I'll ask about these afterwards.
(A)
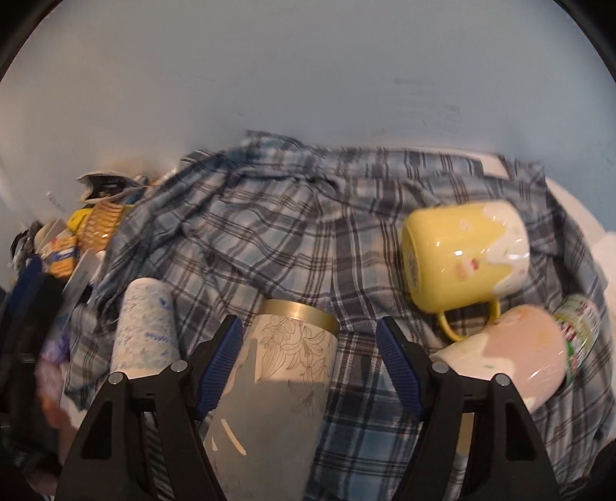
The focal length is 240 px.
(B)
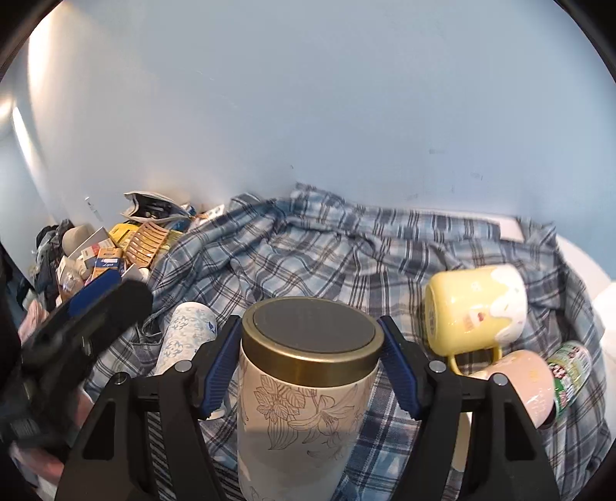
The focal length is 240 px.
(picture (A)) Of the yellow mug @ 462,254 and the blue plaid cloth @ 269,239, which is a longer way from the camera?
the blue plaid cloth

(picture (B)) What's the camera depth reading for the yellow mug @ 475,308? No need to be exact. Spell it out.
sixteen centimetres

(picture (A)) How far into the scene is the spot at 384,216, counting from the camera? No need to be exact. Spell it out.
twenty-five centimetres

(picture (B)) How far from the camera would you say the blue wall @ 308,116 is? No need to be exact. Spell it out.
thirty-three centimetres

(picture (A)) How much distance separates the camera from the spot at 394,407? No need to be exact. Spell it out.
sixteen centimetres

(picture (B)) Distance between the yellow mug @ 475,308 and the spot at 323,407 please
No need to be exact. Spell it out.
sixteen centimetres

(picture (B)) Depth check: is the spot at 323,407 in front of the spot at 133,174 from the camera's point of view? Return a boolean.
true

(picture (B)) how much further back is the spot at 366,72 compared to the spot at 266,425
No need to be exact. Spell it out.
seventeen centimetres

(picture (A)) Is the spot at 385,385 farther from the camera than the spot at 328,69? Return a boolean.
false

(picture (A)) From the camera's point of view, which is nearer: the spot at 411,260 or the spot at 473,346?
the spot at 473,346

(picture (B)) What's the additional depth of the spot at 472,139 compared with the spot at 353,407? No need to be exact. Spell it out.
seventeen centimetres

